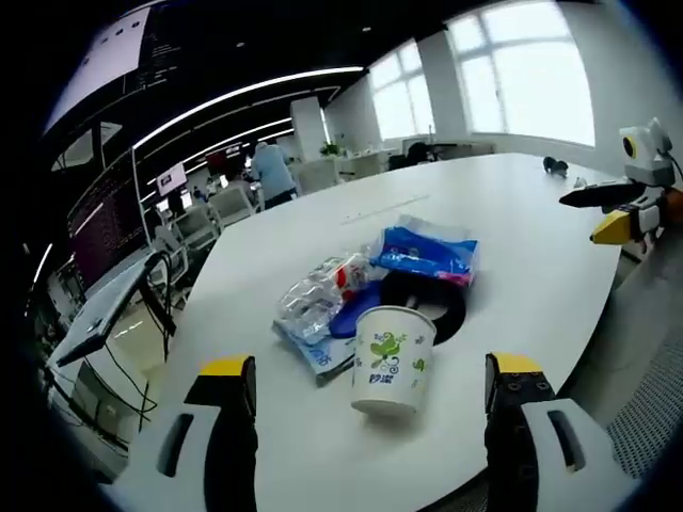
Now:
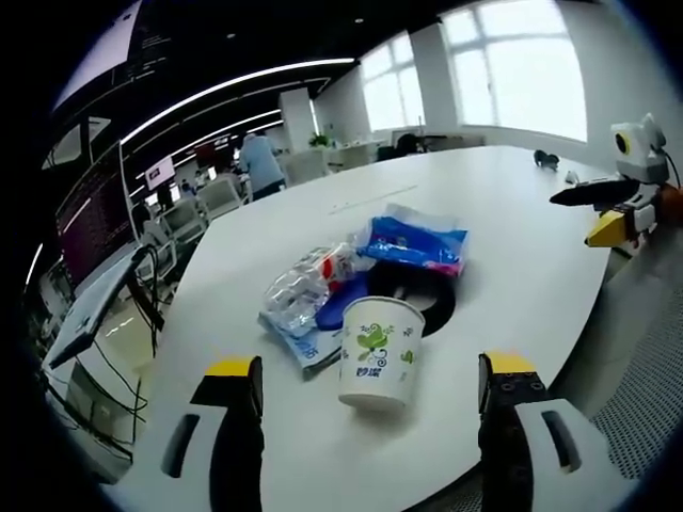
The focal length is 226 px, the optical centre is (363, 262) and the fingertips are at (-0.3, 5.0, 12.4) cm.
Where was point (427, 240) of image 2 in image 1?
[438, 250]
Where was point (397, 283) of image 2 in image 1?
[409, 292]
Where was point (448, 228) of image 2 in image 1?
[459, 239]
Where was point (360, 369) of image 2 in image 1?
[372, 376]
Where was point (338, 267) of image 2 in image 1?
[351, 277]
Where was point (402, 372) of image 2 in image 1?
[414, 379]
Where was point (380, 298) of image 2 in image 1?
[393, 307]
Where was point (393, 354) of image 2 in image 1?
[405, 362]
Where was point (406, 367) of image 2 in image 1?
[417, 374]
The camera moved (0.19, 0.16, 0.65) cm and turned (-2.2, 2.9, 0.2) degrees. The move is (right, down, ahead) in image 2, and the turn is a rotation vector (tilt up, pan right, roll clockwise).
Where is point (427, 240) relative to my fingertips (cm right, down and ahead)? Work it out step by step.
Match in image 1: (438, 250)
Lens distortion: small
Corrected for the turn = (438, 250) rotated by (2.2, -2.9, -0.2) degrees = (426, 241)
Shift in x = 426 − 427 = -1 px, too small to triangulate
Depth ≈ 28.1 cm
Right of the camera ≈ 8.1 cm
Down from the camera ≈ -2.8 cm
From the fingertips = (right, down, depth) − fingertips = (8.1, -2.8, 28.1) − (-0.3, 5.0, 12.4) = (8.4, -7.8, 15.7) cm
If I closed now, would that point be between the fingertips? no
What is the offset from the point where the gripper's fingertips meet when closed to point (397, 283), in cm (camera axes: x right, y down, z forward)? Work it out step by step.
Match in image 1: (409, 292)
Lens distortion: small
Corrected for the turn = (409, 292) rotated by (2.2, -2.9, -0.2) degrees = (397, 283)
Shift in x = 397 − 397 = 0 px, too small to triangulate
Depth ≈ 28.8 cm
Right of the camera = (x − centre x) × depth / focal length = (397 − 363) × 28.8 / 226 = 4.3 cm
Down from the camera = (y − centre y) × depth / focal length = (283 − 262) × 28.8 / 226 = 2.7 cm
From the fingertips = (right, down, depth) − fingertips = (4.3, 2.7, 28.8) − (-0.3, 5.0, 12.4) = (4.6, -2.3, 16.4) cm
If I closed now, would that point be between the fingertips? no
